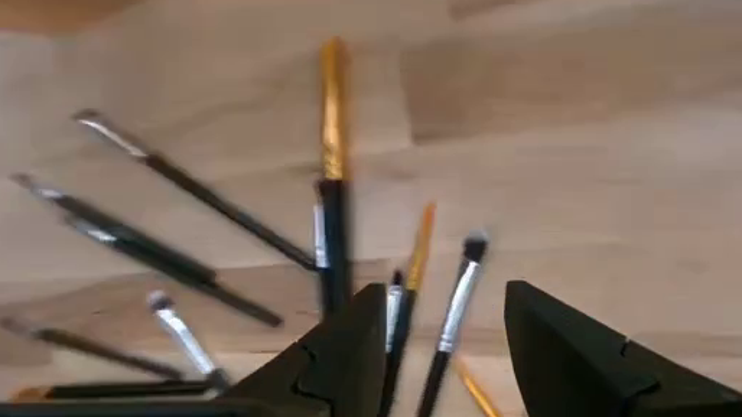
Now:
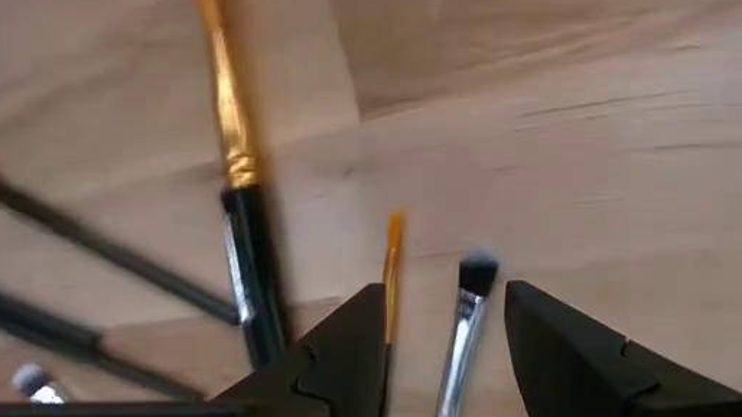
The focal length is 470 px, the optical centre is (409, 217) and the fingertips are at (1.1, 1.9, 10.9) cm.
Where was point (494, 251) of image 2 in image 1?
[486, 234]
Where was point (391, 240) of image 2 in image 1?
[424, 223]
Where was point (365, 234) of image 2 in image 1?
[407, 219]
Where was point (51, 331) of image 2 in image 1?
[181, 268]
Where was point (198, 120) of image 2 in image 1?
[308, 135]
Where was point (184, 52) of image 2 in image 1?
[304, 93]
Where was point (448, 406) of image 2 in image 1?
[447, 334]
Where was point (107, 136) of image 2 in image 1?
[245, 139]
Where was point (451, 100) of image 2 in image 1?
[470, 139]
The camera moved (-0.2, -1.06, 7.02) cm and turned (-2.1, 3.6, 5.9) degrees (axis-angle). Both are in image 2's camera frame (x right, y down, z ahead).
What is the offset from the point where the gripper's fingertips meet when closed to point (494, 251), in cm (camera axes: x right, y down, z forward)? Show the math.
In image 1: (486, 234)
Lens distortion: small
With the camera's turn undone = (486, 234) rotated by (2.1, -3.6, -5.9) degrees = (456, 210)
Parallax in y = 210 - 251 = -41 px
Pixels from centre = 210 - 217 = -7 px
Depth = (focal length * move down - pixels from centre * move ahead) / parallax = (470 * (-1.06) - (-7) * 7.02) / (-41) = (-498.2 - (-49.14)) / (-41) = -449.06 / (-41) = 11.0 cm
Right of the camera = (x - centre x) * depth / focal length = (494 - 409) * 11.0 / 470 = 2.0 cm
Down from the camera = (y - centre y) * depth / focal length = (251 - 217) * 11.0 / 470 = 0.8 cm
From the fingertips = (right, down, depth) - fingertips = (2.0, 0.8, 11.0) - (1.1, 1.9, 10.9) = (0.9, -1.1, 0.1) cm
Would closing now pinch that exact spot? yes
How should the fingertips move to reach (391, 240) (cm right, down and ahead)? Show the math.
In image 1: (424, 223)
Lens distortion: small
With the camera's turn undone = (424, 223) rotated by (2.1, -3.6, -5.9) degrees = (394, 206)
Parallax in y = 206 - 240 = -34 px
Pixels from centre = 206 - 217 = -11 px
Depth = (focal length * move down - pixels from centre * move ahead) / parallax = (470 * (-1.06) - (-11) * 7.02) / (-34) = (-498.2 - (-77.22)) / (-34) = -420.98 / (-34) = 12.4 cm
Right of the camera = (x - centre x) * depth / focal length = (391 - 409) * 12.4 / 470 = -0.5 cm
Down from the camera = (y - centre y) * depth / focal length = (240 - 217) * 12.4 / 470 = 0.6 cm
From the fingertips = (right, down, depth) - fingertips = (-0.5, 0.6, 12.4) - (1.1, 1.9, 10.9) = (-1.6, -1.3, 1.5) cm
Would closing now pinch that exact spot? no
